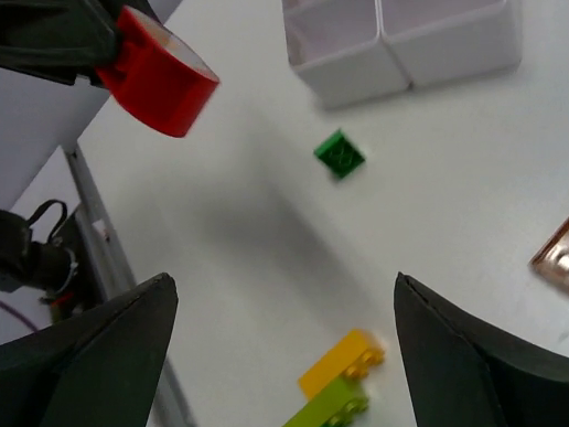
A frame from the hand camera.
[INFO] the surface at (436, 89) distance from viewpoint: 389 mm
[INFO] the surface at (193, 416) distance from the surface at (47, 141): 624 mm
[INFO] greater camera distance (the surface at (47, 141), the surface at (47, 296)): The surface at (47, 141)
